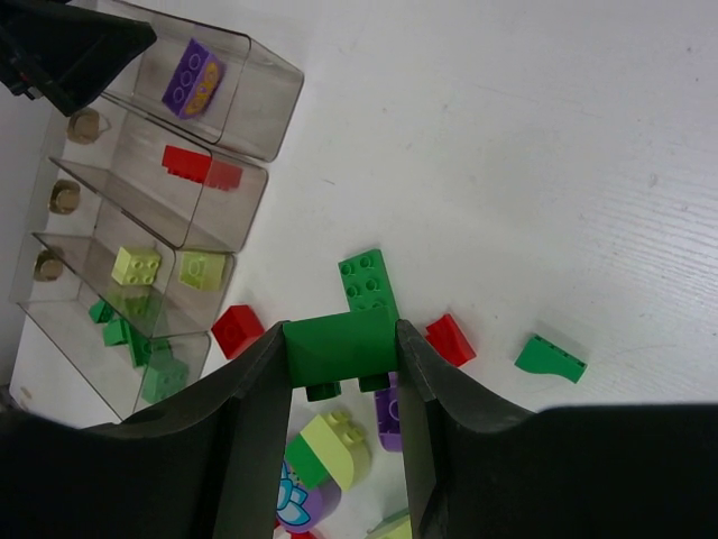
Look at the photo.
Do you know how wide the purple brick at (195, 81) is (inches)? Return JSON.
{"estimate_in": 1.6}

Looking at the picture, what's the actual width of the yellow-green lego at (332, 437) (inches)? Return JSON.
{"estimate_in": 1.3}

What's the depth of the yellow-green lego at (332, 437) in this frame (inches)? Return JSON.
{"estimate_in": 11.1}

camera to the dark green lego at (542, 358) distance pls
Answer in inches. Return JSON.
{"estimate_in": 9.5}

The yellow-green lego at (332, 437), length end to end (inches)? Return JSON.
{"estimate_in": 1.9}

